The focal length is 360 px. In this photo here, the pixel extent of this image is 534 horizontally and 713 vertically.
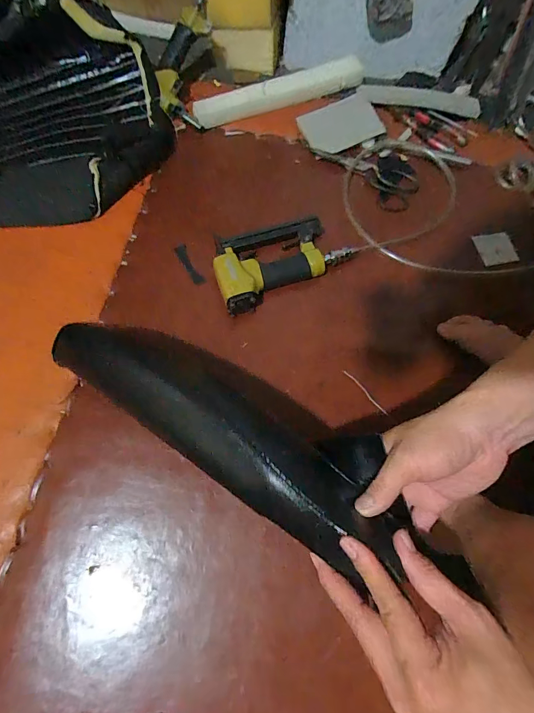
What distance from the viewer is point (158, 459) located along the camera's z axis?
0.475m

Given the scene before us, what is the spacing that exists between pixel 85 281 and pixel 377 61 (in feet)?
2.348

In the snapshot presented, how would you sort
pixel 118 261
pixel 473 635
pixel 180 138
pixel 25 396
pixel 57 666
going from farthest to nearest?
pixel 180 138, pixel 118 261, pixel 25 396, pixel 57 666, pixel 473 635

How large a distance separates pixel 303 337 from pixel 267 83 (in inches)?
19.20

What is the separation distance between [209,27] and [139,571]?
874 mm

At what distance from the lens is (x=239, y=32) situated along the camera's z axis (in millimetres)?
672

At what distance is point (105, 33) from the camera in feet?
1.993

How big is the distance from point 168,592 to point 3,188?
2.247ft

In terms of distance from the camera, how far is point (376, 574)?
25.7cm

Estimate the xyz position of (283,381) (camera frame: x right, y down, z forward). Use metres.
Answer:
(0.020, 0.037, 0.530)

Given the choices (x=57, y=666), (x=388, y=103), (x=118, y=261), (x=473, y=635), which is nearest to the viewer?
(x=473, y=635)

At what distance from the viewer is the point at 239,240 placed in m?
0.576

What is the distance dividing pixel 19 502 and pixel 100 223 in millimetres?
450

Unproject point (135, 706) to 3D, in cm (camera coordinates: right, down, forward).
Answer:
(-14.6, 38.5, 37.5)

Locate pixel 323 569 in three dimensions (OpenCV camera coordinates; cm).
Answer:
(4.4, 17.2, 29.1)

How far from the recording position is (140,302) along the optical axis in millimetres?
563

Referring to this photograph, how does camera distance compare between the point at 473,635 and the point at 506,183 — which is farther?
the point at 506,183

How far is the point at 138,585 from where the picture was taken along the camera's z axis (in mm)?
421

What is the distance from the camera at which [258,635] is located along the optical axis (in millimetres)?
408

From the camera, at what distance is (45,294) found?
1.763 ft

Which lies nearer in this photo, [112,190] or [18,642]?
[18,642]

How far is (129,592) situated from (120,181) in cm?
63.5

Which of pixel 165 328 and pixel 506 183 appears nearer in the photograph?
pixel 165 328
